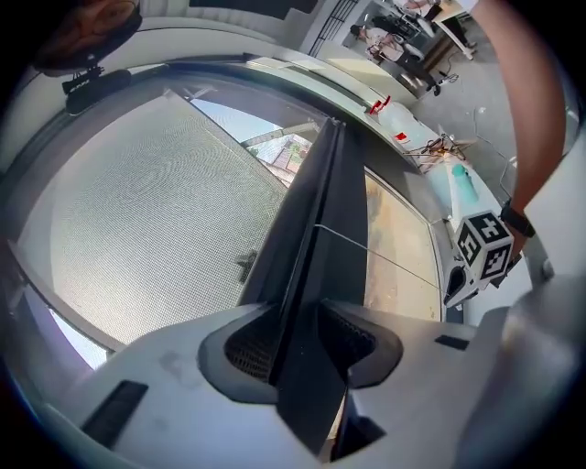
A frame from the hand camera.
the surface at <256, 241> distance from viewpoint: 51.8 centimetres
depth of the surface at <378, 138>: 36.4 centimetres
the surface at <183, 265> depth estimate: 33.2 centimetres
distance from camera to the surface at <272, 209>: 60.7 centimetres
